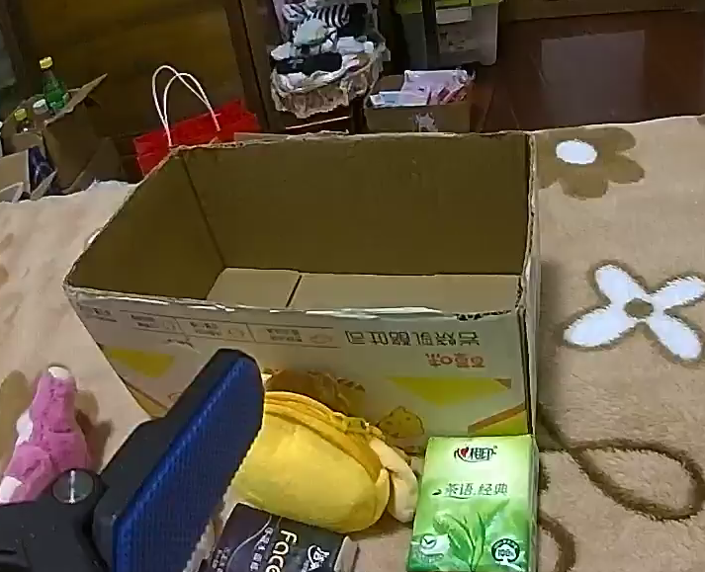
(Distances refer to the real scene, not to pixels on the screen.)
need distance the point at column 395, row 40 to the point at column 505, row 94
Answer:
about 0.340m
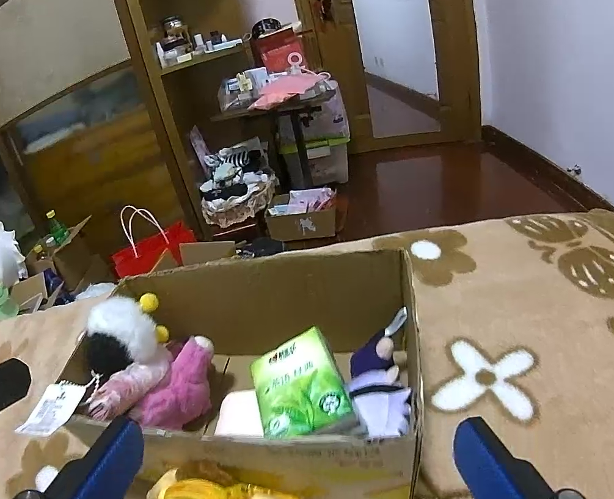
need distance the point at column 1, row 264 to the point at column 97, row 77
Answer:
about 0.706m
